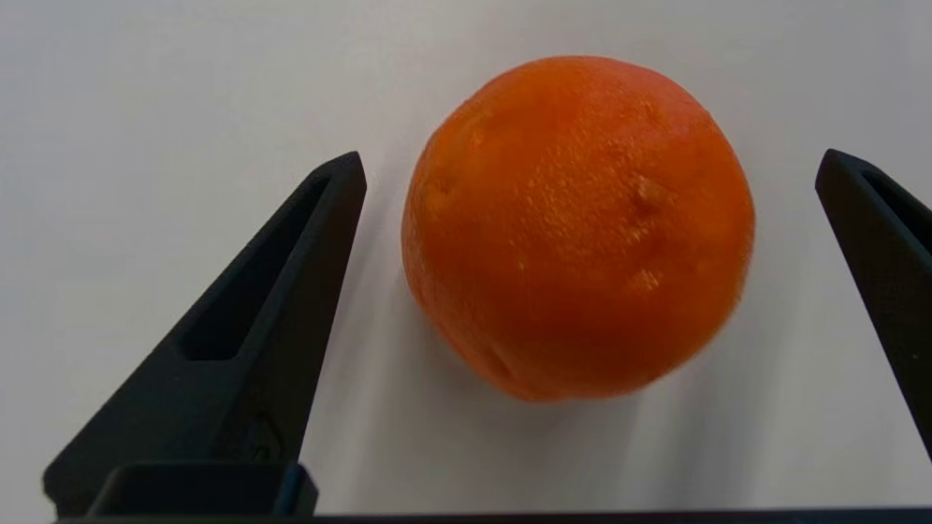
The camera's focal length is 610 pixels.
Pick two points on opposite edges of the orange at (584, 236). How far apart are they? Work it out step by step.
Real span ~ 6.5 cm
Opposite edges: (471, 97), (686, 361)
Span in pixels = sqrt((686 - 471)**2 + (361 - 97)**2) = 340 px
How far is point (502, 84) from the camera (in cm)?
11.9
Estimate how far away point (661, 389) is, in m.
0.173
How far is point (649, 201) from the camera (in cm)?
10.5
